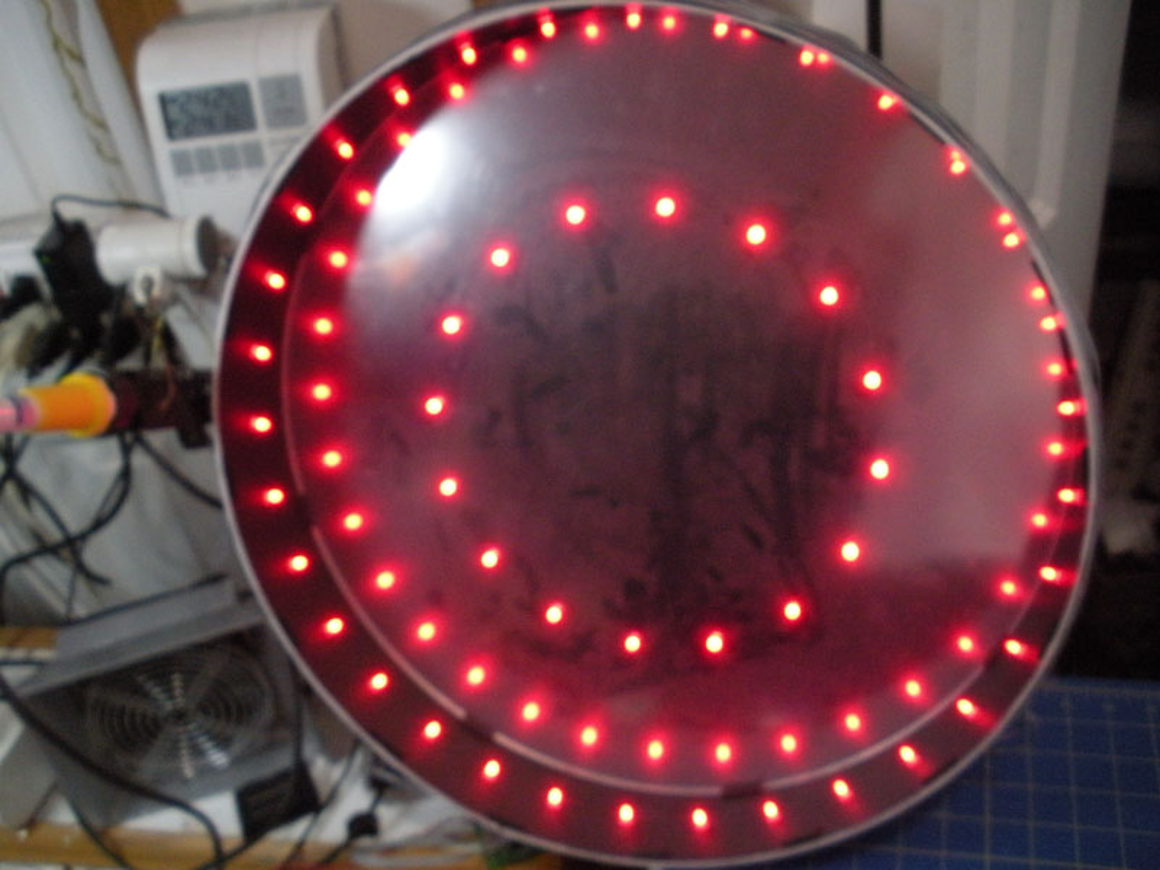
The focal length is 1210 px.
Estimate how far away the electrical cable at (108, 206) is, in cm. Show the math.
Edges: (48, 208), (165, 209)
Actual span ≈ 8.1 cm
Span in pixels = √((165 - 48)² + (209 - 208)²) = 117 px
Depth = focal length · actual span / span in pixels = 1210 · 8.1 / 117 = 83.8 cm
